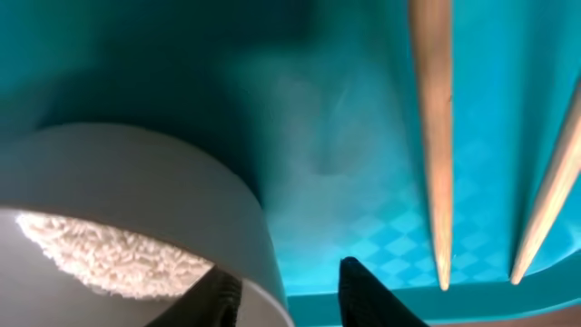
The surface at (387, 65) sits 8.3 centimetres from the camera.
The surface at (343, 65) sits 8.3 centimetres from the camera.
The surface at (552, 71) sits 8.5 centimetres from the camera.
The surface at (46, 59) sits 8.0 centimetres from the camera.
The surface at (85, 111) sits 9.1 centimetres from the camera.
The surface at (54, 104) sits 8.9 centimetres from the camera.
